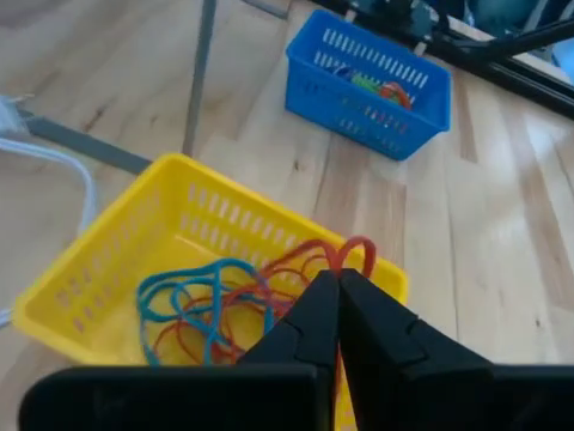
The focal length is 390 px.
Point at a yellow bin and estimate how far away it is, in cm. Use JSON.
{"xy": [187, 219], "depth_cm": 23.7}
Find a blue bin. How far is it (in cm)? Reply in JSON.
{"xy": [330, 46], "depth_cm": 40.6}
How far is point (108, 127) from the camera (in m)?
0.284
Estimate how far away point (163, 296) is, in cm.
22.0
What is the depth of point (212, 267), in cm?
23.3
